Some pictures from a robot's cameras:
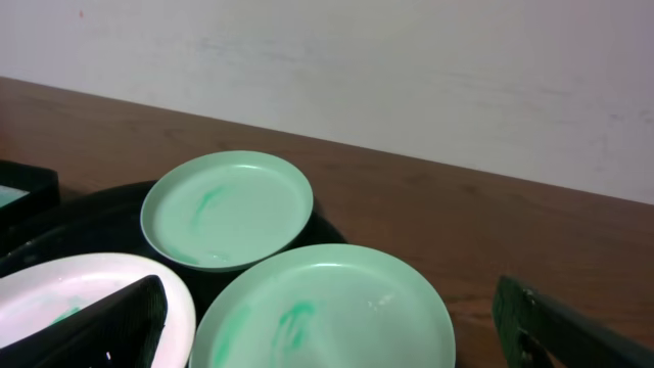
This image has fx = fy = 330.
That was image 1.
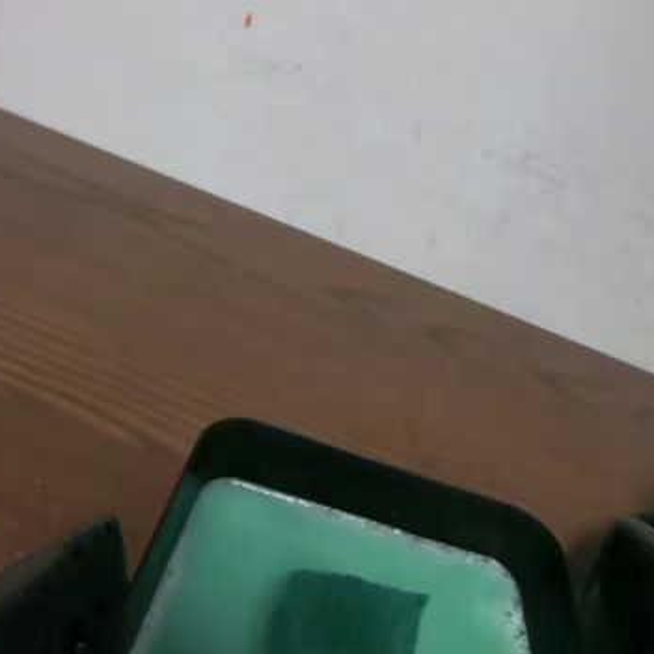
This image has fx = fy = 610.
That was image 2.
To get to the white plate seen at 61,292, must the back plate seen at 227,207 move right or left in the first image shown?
Left

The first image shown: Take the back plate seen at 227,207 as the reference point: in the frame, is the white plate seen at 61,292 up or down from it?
Down

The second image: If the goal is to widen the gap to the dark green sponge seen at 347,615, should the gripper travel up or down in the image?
Up

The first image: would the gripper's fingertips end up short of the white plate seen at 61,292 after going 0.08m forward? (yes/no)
Yes

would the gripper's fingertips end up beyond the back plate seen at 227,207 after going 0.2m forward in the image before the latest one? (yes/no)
No

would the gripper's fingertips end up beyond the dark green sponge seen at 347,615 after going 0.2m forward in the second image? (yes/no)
Yes

